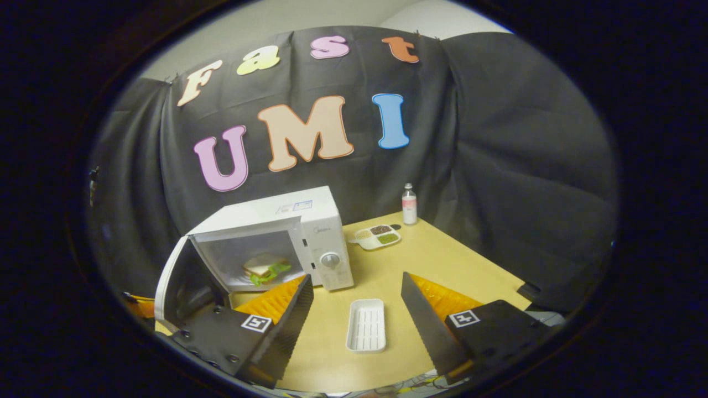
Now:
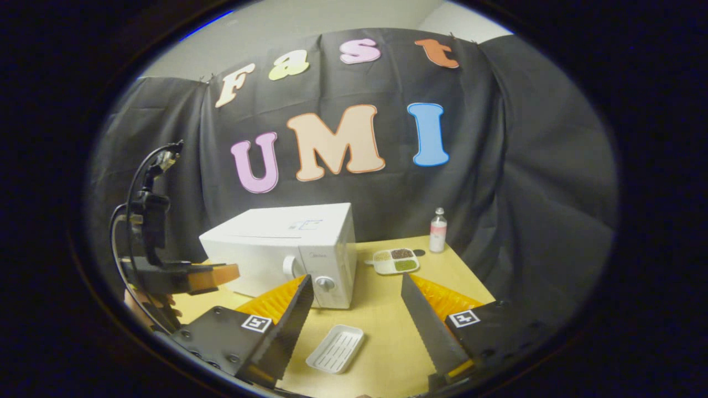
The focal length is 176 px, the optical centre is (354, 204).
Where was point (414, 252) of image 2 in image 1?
[391, 226]
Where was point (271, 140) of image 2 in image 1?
[240, 133]
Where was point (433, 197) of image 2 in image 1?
[398, 176]
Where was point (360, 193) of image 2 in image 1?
[331, 178]
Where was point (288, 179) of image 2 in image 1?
[256, 173]
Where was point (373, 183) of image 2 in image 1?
[342, 167]
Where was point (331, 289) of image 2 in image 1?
[336, 266]
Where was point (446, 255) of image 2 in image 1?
[421, 225]
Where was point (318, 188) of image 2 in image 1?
[290, 178]
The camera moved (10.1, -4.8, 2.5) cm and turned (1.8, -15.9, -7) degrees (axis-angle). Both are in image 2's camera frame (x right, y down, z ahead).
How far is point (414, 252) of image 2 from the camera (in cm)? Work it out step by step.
Same point in image 1: (391, 226)
Lens distortion: too large to triangulate
Depth: about 63.6 cm
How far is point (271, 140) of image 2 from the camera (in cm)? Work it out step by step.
Same point in image 1: (240, 133)
Lens distortion: too large to triangulate
Depth: about 65.9 cm
